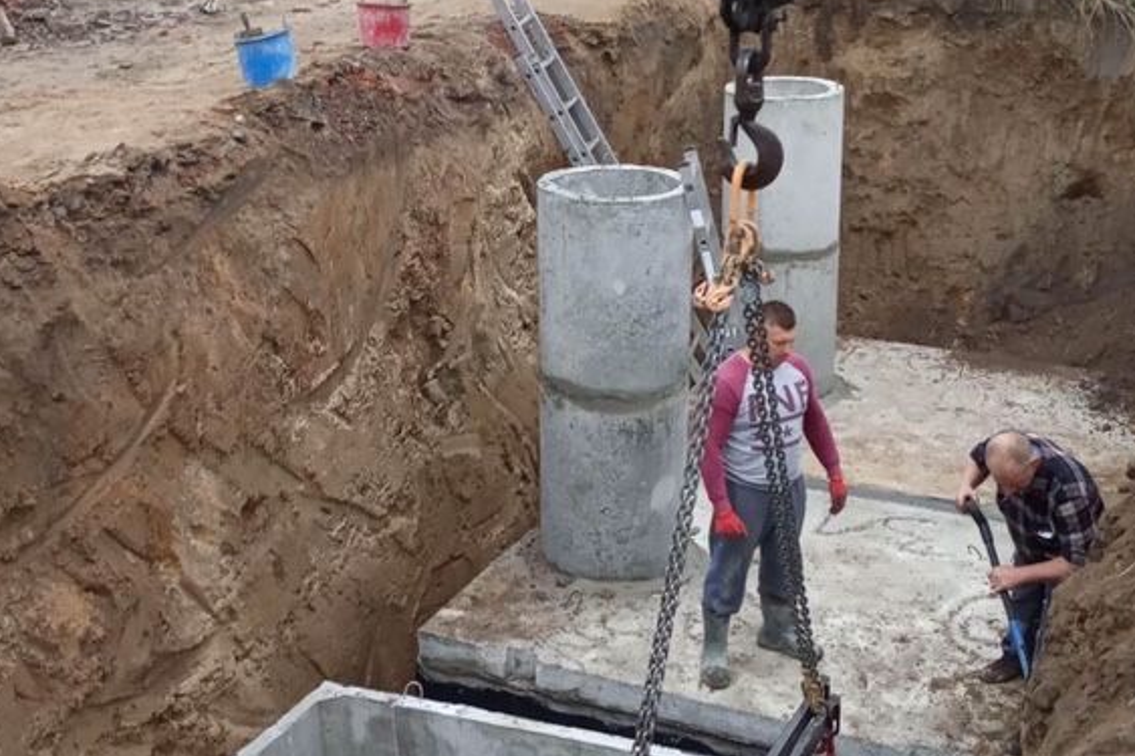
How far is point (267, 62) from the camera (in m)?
7.523
